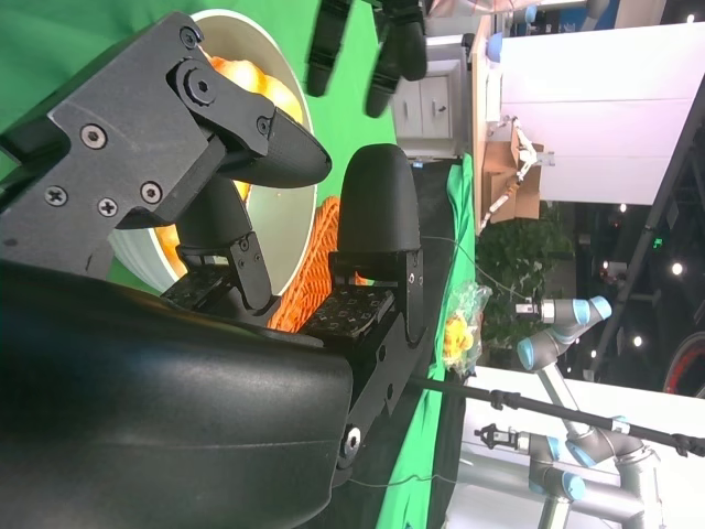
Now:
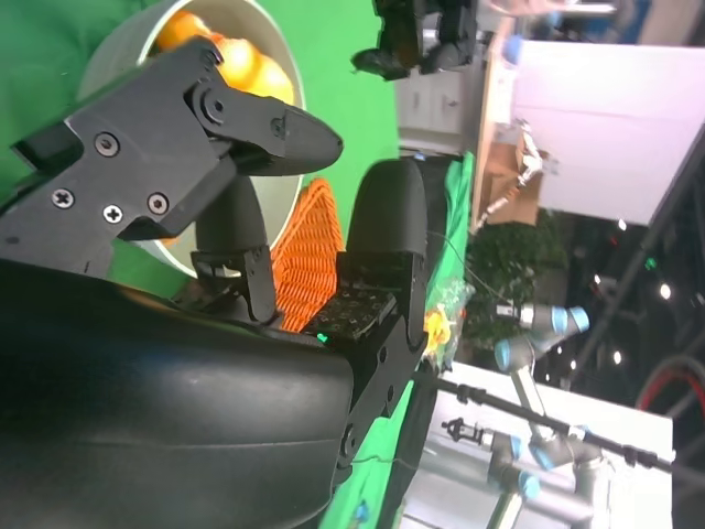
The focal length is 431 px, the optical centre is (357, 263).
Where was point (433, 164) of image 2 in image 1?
[432, 170]
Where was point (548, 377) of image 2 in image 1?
[569, 370]
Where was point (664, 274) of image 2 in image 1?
[674, 252]
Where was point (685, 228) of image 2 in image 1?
[688, 203]
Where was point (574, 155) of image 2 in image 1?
[569, 145]
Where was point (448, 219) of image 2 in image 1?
[456, 223]
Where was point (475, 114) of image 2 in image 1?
[465, 116]
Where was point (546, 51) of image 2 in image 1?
[528, 45]
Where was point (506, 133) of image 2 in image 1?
[498, 131]
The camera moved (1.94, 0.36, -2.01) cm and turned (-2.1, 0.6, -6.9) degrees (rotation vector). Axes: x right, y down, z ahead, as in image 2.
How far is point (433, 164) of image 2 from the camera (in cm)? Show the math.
In image 1: (432, 170)
Lens distortion: small
Corrected for the turn = (432, 170) rotated by (2.1, -0.6, 6.9) degrees = (440, 163)
Shift in x = 440 - 433 = 7 px, too small to triangulate
Depth: about 139.4 cm
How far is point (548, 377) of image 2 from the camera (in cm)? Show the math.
In image 1: (569, 370)
Lens distortion: small
Corrected for the turn = (569, 370) rotated by (2.1, -0.6, 6.9) degrees = (548, 377)
Shift in x = 548 - 548 = 0 px, too small to triangulate
Depth: about 544.8 cm
